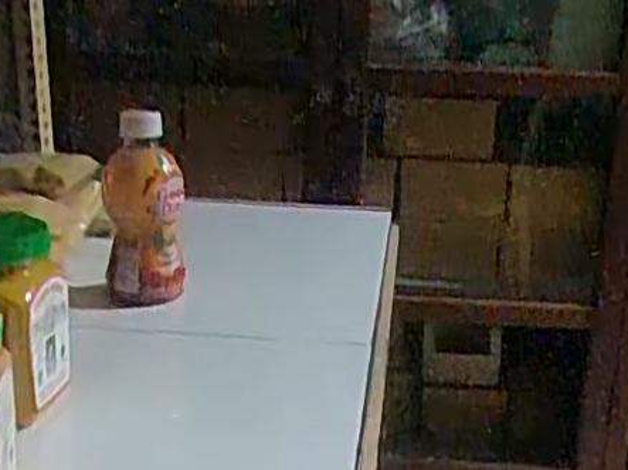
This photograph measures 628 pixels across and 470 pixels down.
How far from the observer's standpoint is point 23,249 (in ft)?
1.574

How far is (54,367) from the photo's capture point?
51.6 centimetres

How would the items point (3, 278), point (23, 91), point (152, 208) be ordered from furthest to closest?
1. point (23, 91)
2. point (152, 208)
3. point (3, 278)

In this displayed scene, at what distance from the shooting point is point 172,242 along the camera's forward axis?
0.695 m

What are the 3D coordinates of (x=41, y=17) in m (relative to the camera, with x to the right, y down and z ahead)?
(-0.301, -0.241, 0.998)

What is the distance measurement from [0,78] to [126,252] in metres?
0.556

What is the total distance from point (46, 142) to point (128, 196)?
1.573 ft

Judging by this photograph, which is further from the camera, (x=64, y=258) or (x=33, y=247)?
(x=64, y=258)

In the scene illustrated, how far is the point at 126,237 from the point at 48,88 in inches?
16.68

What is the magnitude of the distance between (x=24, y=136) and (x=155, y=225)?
0.513 metres

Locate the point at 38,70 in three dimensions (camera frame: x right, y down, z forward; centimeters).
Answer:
(-31.6, -19.0, 103.7)

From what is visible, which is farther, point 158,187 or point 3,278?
point 158,187

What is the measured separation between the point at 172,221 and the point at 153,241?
2.1 cm

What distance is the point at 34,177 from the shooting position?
2.568 feet

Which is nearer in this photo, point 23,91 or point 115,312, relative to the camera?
point 115,312

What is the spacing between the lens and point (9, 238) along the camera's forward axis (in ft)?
1.565

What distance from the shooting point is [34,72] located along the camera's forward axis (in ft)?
3.441

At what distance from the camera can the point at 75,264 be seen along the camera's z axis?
2.708ft

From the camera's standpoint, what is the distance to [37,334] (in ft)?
1.620

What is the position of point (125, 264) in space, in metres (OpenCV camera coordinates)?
(-0.144, 0.022, 0.686)

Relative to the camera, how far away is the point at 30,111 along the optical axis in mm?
1084

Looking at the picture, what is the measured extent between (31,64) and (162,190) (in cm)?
45.5

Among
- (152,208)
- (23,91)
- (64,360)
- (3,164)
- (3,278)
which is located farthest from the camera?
(23,91)
